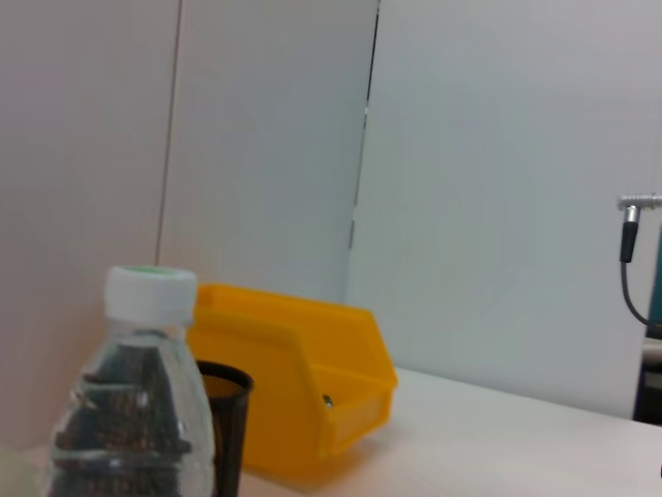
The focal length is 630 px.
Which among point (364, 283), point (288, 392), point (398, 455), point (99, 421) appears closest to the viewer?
point (99, 421)

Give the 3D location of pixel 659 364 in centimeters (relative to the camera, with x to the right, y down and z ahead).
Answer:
(83.0, 28.2, 157.4)

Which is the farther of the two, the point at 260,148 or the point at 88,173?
the point at 260,148

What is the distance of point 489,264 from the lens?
0.852 m

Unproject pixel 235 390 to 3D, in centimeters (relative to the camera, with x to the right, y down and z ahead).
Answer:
(-5.4, 8.5, 38.4)

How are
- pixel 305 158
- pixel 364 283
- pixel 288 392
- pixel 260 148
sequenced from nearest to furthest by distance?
1. pixel 288 392
2. pixel 260 148
3. pixel 305 158
4. pixel 364 283

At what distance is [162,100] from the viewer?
0.565 metres

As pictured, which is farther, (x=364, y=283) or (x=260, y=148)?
(x=364, y=283)

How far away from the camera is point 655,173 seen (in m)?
0.765

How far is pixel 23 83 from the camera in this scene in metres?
0.446

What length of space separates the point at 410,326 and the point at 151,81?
20.21 inches

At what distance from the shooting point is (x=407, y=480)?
20.15 inches

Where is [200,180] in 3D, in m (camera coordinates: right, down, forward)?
(-0.122, -0.070, 0.624)

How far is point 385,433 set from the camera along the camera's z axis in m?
0.620

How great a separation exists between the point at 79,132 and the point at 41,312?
5.57 inches

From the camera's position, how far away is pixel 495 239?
33.36 inches

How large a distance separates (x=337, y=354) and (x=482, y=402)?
27.0 cm

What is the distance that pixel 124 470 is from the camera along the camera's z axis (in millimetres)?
212

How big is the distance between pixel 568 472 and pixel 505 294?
310mm

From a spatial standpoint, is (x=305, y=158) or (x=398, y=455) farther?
(x=305, y=158)

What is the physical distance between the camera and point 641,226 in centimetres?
77.5

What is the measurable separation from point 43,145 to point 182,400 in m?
0.316

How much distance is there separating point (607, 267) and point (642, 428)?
0.193 m
